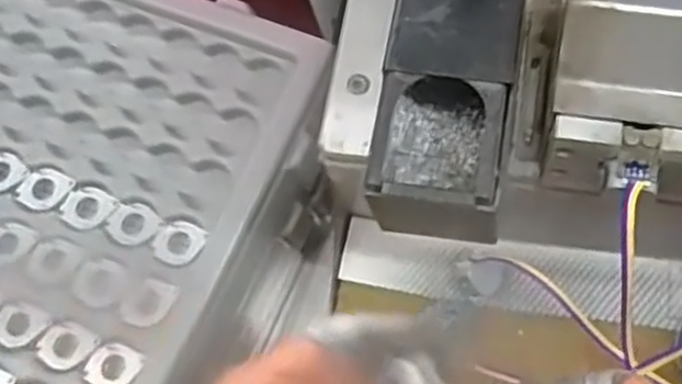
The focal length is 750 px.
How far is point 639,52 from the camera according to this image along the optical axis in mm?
396

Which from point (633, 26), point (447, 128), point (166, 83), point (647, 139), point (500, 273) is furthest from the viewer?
point (166, 83)

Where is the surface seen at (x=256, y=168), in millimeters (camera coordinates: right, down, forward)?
(-46, -14, 442)

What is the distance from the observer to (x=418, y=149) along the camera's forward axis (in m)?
0.348

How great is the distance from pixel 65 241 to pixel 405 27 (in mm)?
252

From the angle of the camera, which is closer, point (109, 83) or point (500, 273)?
point (500, 273)

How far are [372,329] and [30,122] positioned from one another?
1.026 ft

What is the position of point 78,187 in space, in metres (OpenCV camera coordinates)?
(-0.150, -0.004, 0.466)

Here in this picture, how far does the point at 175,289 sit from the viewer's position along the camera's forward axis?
0.430 m

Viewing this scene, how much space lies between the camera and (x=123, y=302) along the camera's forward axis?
43.6 cm

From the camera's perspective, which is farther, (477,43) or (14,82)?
(14,82)

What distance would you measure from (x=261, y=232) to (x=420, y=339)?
19.1 cm

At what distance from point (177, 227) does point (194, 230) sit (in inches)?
0.44

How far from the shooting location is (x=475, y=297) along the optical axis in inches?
17.15

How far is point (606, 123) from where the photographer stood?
0.940ft

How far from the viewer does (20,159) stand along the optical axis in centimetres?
47.6

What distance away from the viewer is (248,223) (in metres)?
0.431

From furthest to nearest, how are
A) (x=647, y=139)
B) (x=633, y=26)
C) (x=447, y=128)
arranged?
(x=633, y=26)
(x=447, y=128)
(x=647, y=139)

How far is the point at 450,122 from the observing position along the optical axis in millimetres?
355

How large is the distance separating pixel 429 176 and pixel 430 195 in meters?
0.054

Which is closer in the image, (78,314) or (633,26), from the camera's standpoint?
(633,26)

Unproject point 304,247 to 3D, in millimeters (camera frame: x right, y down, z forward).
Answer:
(-23, 38, 533)

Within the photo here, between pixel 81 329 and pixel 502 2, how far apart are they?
29.0 centimetres
